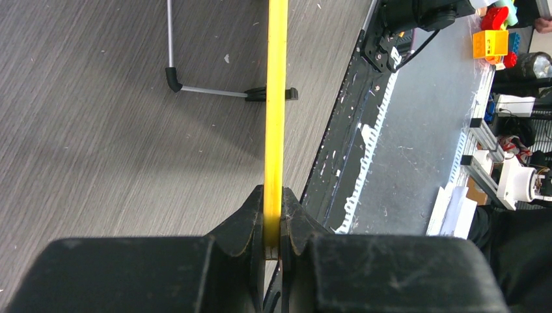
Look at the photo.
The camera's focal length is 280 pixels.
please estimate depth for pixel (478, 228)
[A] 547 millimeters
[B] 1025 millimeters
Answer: [B]
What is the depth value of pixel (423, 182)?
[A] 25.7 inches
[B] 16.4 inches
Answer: [A]
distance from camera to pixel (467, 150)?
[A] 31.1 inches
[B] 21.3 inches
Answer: [A]
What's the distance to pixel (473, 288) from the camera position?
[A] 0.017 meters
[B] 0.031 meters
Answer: [B]
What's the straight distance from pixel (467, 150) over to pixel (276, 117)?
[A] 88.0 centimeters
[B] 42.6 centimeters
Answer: [A]
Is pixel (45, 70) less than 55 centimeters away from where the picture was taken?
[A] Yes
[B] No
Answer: [A]
